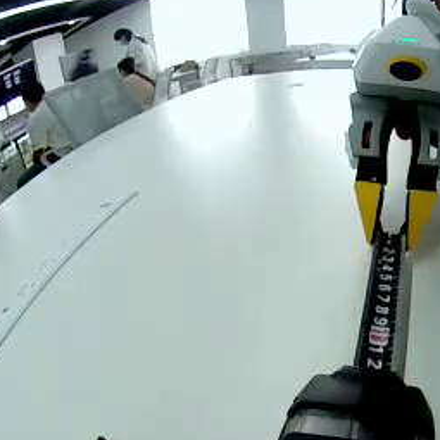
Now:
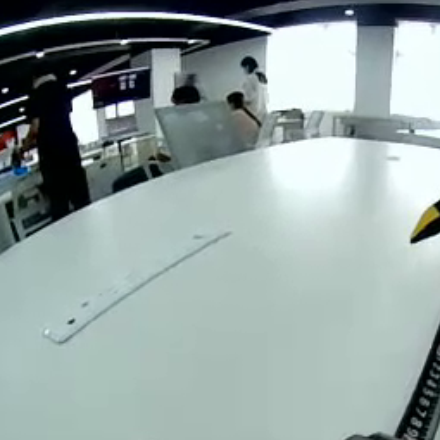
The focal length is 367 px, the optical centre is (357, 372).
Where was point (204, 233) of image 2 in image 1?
[111, 201]
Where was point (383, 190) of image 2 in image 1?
[291, 120]
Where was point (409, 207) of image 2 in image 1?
[320, 135]
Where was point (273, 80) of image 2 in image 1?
[159, 39]
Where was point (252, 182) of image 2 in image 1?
[154, 140]
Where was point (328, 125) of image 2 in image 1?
[225, 69]
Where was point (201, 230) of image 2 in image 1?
[107, 199]
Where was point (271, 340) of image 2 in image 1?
[199, 292]
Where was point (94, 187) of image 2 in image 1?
out of view
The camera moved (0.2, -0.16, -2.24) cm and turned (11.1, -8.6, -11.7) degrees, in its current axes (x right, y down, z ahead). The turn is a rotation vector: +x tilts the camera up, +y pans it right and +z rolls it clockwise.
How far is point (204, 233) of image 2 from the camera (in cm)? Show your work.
Match in image 1: (111, 201)
Lens distortion: too large to triangulate
Depth by eye ≈ 48.8 cm
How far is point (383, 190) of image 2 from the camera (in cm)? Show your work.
Match in image 1: (291, 120)
Lens distortion: too large to triangulate
Depth by eye ≈ 70.9 cm
